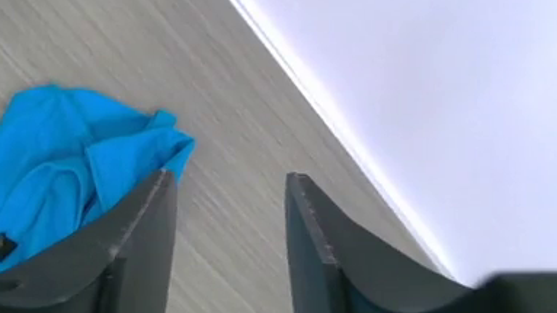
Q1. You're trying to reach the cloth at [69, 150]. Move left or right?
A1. left

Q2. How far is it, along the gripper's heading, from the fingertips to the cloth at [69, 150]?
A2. 18.5 centimetres

